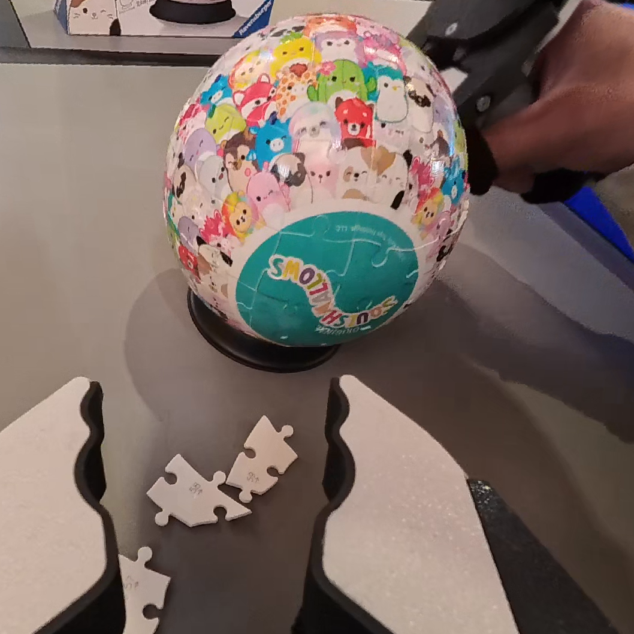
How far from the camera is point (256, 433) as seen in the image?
0.712 feet

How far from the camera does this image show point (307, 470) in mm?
217

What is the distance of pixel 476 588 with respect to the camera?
0.069 metres

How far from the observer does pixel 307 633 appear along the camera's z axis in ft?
0.230

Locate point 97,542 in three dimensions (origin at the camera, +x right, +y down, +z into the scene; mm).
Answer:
(-34, 35, 65)

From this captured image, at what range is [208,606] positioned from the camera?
160 millimetres

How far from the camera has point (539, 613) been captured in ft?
0.219

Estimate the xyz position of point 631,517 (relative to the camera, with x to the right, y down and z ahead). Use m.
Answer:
(0.154, 0.105, 0.264)

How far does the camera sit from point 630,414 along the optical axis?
1.049 ft

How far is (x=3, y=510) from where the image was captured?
0.068 metres

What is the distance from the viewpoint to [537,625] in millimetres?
65

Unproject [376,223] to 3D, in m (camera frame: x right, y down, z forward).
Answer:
(0.016, -0.027, 0.173)
